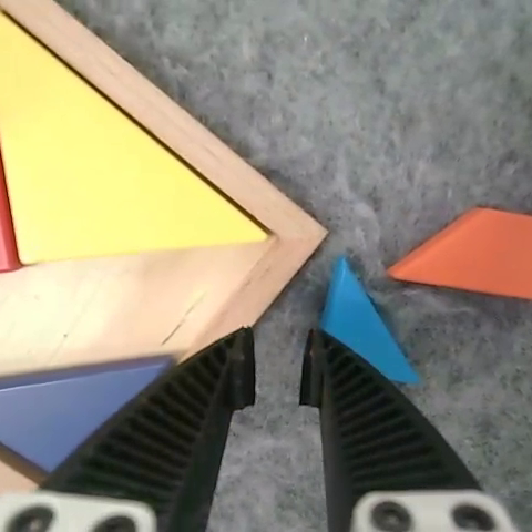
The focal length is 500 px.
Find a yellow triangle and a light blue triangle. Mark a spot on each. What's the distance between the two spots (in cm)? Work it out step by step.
Yellow triangle: pixel (94, 156), depth ≈ 13.5 cm
Light blue triangle: pixel (366, 327), depth ≈ 15.0 cm
Gap in the image plane ≈ 8.9 cm
Depth gap = 15.0 − 13.5 = 1.5 cm
Straight-line distance = √(gap in the image plane² + depth gap²) = √(8.9² + 1.5²) = 9.0 cm
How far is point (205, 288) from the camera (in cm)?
15.0
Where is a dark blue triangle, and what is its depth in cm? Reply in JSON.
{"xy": [49, 409], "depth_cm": 14.3}
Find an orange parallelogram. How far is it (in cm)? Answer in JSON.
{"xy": [502, 252], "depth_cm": 15.1}
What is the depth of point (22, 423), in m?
0.143
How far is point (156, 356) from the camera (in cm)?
15.1
